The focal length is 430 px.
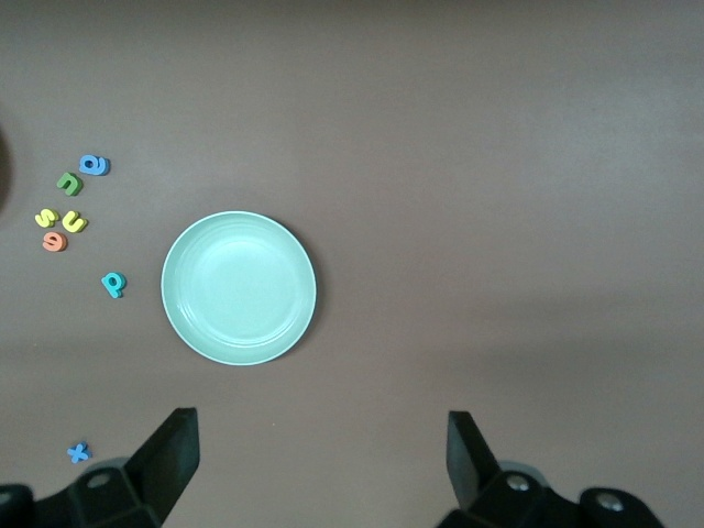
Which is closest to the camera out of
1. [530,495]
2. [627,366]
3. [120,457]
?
[530,495]

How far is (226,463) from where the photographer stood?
0.585 meters

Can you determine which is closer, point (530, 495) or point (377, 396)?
point (530, 495)

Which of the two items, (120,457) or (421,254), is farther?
(120,457)

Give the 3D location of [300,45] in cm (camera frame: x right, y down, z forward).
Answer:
(-6.7, -27.3, 52.5)

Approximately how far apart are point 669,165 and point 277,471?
0.647 metres

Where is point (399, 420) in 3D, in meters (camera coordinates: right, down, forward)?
(0.060, 0.208, 0.570)

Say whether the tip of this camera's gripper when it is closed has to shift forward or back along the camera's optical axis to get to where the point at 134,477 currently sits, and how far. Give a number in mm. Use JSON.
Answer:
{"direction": "back", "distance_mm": 51}

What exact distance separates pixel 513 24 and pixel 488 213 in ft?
0.757

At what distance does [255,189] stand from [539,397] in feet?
1.511

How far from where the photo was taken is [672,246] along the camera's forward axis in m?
0.535

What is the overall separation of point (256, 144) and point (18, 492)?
1.570ft

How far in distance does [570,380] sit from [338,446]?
0.321 m

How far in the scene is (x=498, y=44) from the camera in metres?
0.517

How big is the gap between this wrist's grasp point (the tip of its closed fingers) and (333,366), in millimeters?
409

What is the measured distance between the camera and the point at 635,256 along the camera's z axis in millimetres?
538

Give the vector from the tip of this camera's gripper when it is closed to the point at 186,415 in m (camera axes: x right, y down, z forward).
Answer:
(-0.047, -0.008, -0.017)

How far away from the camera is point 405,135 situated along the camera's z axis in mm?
532

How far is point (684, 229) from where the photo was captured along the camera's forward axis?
1.748 feet

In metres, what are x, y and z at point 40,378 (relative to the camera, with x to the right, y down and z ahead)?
(-0.434, 0.156, 0.581)

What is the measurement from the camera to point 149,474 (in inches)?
4.50

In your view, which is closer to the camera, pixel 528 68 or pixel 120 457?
pixel 528 68

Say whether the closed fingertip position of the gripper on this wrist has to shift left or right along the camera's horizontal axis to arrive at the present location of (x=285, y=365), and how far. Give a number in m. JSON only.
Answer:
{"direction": "left", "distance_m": 0.082}

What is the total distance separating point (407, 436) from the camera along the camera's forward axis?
57.2cm

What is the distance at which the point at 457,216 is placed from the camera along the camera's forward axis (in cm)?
54.0

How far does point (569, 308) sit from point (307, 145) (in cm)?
39.5

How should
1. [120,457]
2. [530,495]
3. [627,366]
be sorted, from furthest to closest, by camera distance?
1. [120,457]
2. [627,366]
3. [530,495]
